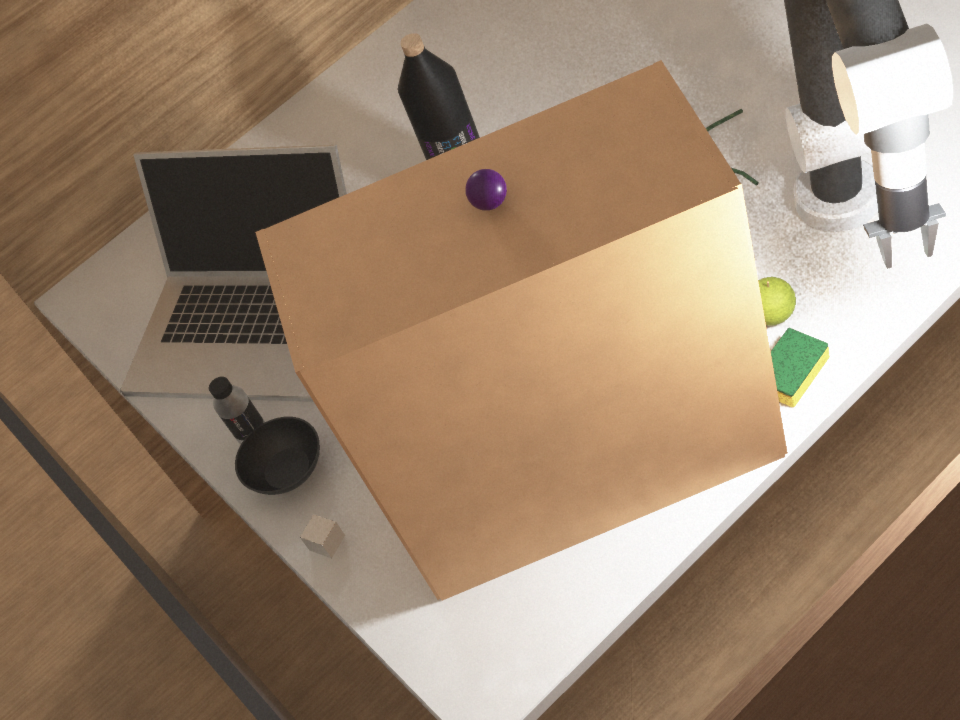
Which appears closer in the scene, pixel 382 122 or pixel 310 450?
pixel 310 450

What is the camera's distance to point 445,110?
6.591 feet

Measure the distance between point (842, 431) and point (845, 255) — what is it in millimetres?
725

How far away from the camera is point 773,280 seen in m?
1.861

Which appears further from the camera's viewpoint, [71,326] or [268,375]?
[71,326]

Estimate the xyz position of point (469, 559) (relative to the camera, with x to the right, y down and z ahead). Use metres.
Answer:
(-0.013, 0.245, 1.723)

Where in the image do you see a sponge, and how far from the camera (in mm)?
(797, 364), 1805 mm

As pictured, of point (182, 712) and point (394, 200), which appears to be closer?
point (394, 200)

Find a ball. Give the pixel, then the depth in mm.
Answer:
(486, 189), 1424 mm

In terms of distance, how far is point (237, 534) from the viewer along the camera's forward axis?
2804 mm

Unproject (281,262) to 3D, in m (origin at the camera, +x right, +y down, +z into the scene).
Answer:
(-0.211, -0.104, 1.492)

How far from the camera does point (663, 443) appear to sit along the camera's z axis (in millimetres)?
1665

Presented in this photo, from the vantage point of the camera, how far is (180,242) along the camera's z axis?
7.232 feet

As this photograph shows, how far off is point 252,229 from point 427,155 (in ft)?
0.972

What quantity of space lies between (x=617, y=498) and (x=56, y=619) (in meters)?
1.518

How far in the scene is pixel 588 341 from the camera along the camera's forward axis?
148.7 cm

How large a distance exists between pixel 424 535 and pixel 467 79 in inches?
38.37

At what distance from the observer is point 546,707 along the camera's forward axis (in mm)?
1676

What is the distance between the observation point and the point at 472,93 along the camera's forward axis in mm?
2332
